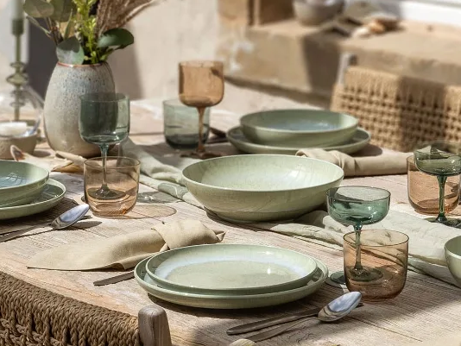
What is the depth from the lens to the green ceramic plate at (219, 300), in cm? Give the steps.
Edges: (138, 284), (324, 283)
Real size across the line of sight ≈ 25.4 cm
Apparent size = √((324 − 138)² + (284 − 283)²) = 186 px
Focal length ≈ 1330 px
Depth = focal length × real size / apparent size = 1330 × 25.4 / 186 = 181.6 cm
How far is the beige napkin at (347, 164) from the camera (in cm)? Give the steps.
Edges: (296, 154), (409, 159)
Real size across the line of sight ≈ 22.3 cm
Apparent size = √((409 − 296)² + (159 − 154)²) = 113 px
Depth = focal length × real size / apparent size = 1330 × 22.3 / 113 = 262.5 cm
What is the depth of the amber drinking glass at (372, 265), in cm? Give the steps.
Edges: (375, 228), (375, 301)
Real size across the line of sight ≈ 10.3 cm
Apparent size = 301 − 228 = 73 px
Depth = focal length × real size / apparent size = 1330 × 10.3 / 73 = 187.7 cm
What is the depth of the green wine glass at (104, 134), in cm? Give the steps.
Edges: (104, 92), (104, 201)
Real size across the line of sight ≈ 20.6 cm
Apparent size = 201 − 92 = 109 px
Depth = focal length × real size / apparent size = 1330 × 20.6 / 109 = 251.4 cm
